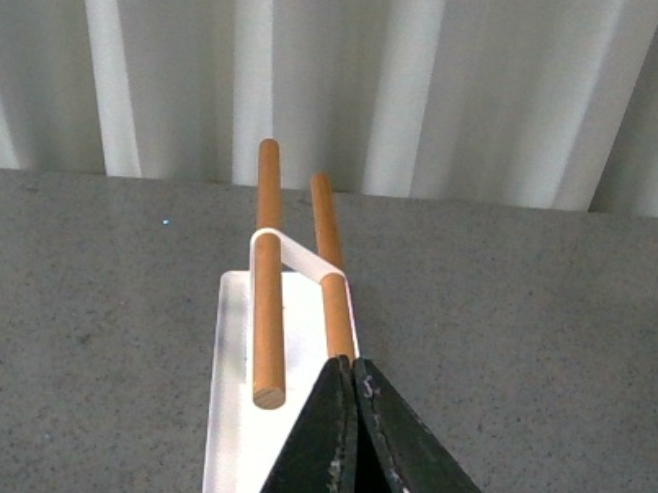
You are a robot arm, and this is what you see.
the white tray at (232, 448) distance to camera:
16.2 inches
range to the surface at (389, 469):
2.9 inches
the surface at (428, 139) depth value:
26.0 inches
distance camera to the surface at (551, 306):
22.5 inches
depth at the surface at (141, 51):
23.6 inches
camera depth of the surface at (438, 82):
24.4 inches
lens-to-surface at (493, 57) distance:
25.1 inches
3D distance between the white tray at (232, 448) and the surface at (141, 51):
15.0 inches
